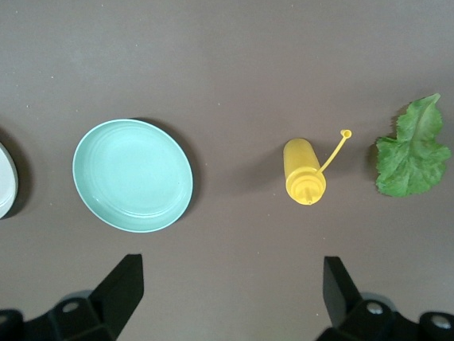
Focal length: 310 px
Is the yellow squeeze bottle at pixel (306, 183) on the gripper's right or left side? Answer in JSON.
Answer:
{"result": "right"}
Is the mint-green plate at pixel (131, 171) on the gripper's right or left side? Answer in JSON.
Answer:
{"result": "left"}
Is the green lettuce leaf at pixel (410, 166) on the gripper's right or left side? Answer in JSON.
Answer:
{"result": "right"}
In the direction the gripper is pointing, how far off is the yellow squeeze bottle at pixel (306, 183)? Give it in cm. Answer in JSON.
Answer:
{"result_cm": 19.2}
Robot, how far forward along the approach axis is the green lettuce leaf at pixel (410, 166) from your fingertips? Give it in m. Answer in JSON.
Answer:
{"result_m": 0.323}
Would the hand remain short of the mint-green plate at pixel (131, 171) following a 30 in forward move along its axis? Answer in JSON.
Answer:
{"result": false}
